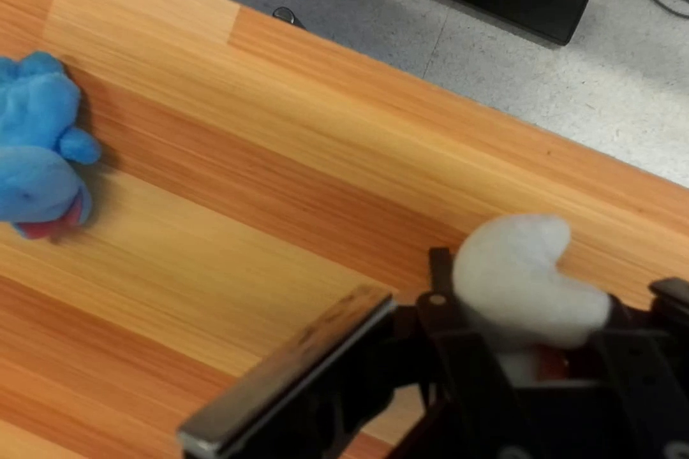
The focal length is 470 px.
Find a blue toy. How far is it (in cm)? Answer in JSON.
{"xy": [43, 190], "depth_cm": 16.8}
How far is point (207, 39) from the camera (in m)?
0.191
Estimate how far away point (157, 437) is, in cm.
21.6
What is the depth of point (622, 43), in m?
0.713
